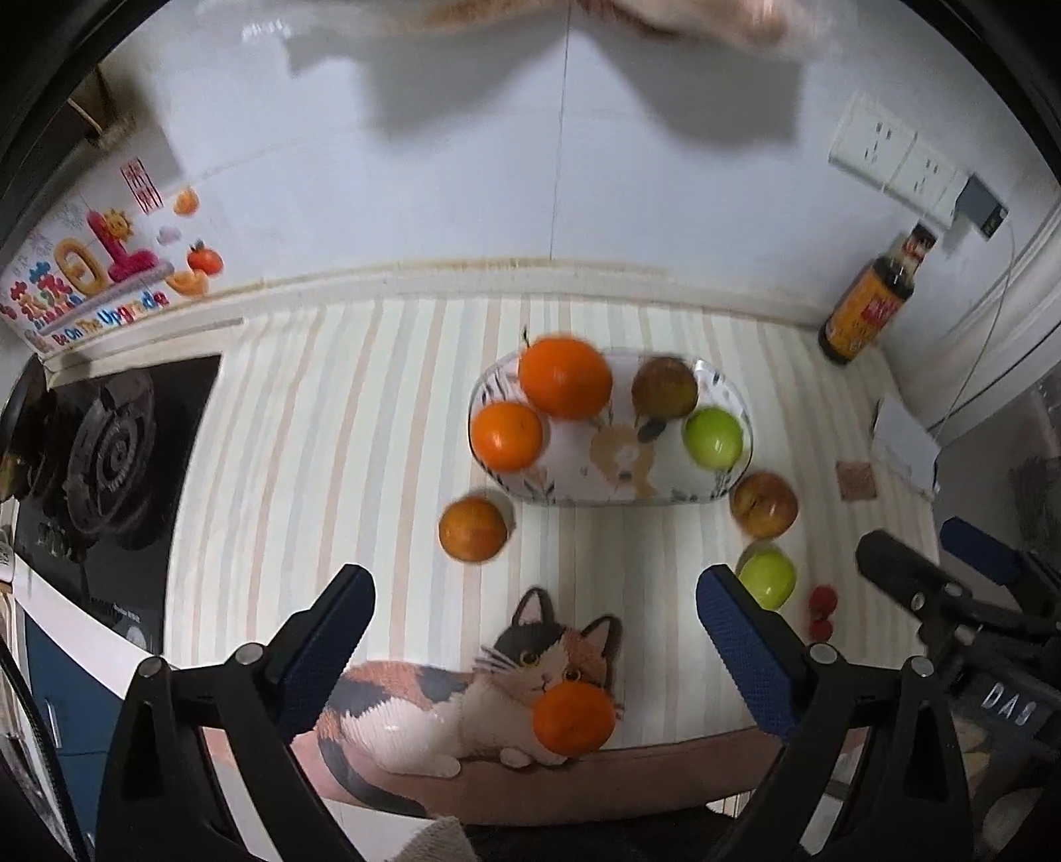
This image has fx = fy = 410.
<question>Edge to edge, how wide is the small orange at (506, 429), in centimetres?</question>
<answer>about 5.9 cm</answer>
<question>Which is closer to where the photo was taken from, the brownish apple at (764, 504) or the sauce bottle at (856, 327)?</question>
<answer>the brownish apple</answer>
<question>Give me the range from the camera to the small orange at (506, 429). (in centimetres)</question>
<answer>about 31.9 cm</answer>
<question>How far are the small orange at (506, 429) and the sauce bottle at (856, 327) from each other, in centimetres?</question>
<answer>about 45.1 cm</answer>
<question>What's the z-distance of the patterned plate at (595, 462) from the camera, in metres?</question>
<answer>about 0.367 m</answer>
